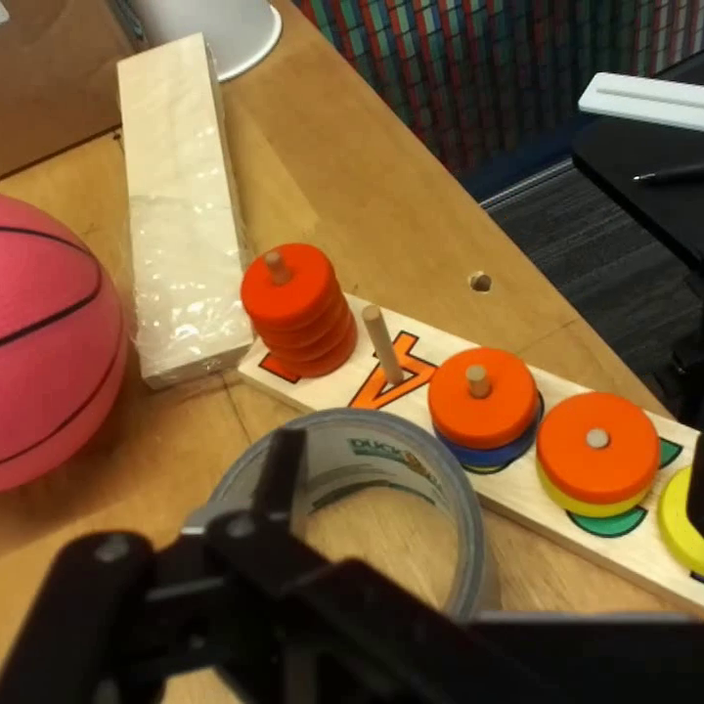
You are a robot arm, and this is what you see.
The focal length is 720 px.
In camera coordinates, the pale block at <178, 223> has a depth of 34.6 cm.
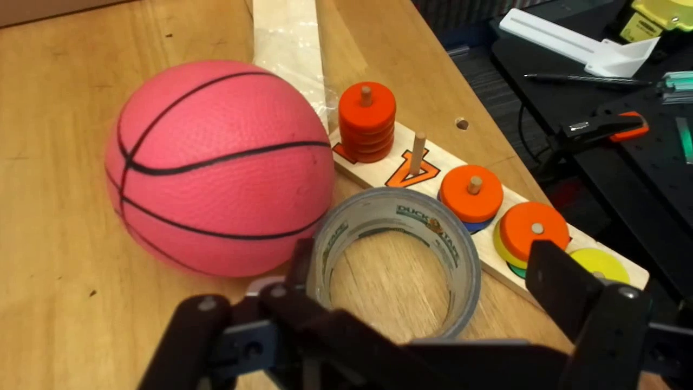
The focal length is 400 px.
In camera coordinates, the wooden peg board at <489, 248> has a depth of 24.3 cm.
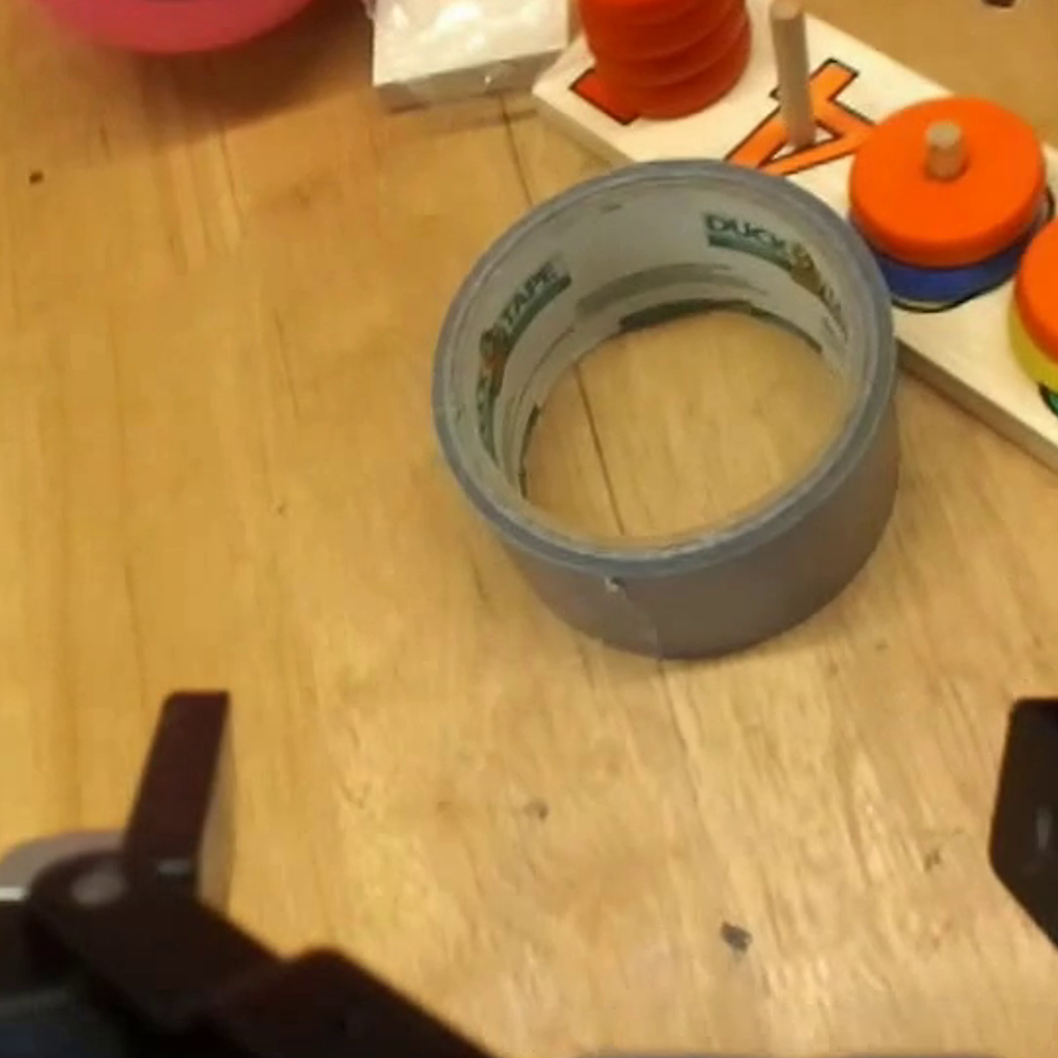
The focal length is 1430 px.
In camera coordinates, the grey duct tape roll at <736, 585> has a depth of 26.8 cm.
